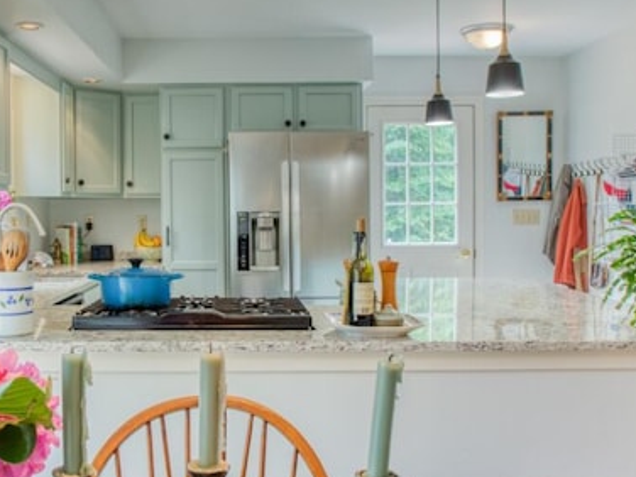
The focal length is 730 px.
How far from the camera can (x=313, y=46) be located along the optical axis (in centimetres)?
463

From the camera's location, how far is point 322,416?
6.64ft

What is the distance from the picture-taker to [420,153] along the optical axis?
550 cm

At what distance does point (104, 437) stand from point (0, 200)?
91 centimetres

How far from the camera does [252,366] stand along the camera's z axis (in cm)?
198

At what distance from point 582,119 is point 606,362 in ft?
12.0

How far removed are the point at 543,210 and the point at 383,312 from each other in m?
3.77

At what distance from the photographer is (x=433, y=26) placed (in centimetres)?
450

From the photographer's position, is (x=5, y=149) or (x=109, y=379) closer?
(x=109, y=379)

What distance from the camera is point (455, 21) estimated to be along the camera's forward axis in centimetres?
441

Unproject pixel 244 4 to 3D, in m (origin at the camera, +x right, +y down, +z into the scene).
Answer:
(-0.40, -1.25, 3.87)

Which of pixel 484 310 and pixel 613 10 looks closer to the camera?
pixel 484 310

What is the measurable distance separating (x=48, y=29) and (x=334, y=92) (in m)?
1.99

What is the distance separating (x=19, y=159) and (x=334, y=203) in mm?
2006

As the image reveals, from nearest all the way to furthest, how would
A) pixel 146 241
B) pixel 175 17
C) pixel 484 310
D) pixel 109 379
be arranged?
pixel 109 379 < pixel 484 310 < pixel 175 17 < pixel 146 241

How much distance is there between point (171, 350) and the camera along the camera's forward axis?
1.94 m

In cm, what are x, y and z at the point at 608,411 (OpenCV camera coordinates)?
(79, 48, 212)

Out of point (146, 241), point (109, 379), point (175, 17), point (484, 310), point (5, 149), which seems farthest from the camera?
point (146, 241)

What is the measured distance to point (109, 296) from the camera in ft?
7.23

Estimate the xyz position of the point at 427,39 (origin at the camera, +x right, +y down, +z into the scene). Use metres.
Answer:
(0.70, -1.29, 4.87)

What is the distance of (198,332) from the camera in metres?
2.04

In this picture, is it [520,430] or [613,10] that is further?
[613,10]

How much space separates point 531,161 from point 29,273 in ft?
14.4
